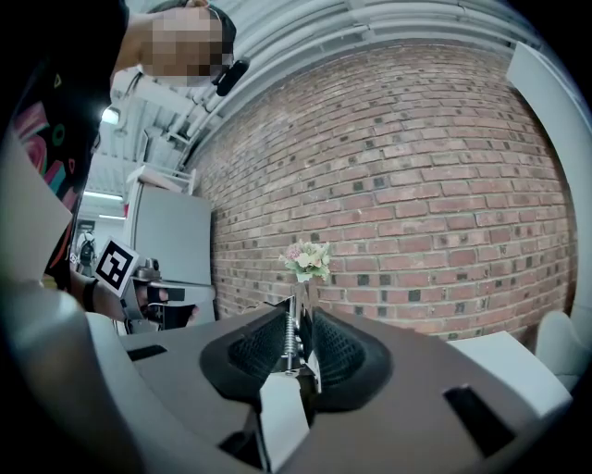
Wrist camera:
Q1. Which has the lower depth value, the point at [339, 239] or the point at [404, 269]?
A1. the point at [404, 269]

Q2. Is the point at [287, 147] or the point at [375, 238] the nearer one?
A2. the point at [375, 238]

Q3. Are the camera and the point at [366, 117] separated by more than 100 centimeters? (yes/no)
A3. no

Q4. i need the depth for the point at [367, 294]
(Unit: cm)
A4. 47.0 centimeters

Q5. What distance separates the point at [353, 159] from the camera (cm)?
A5. 52.0 centimeters

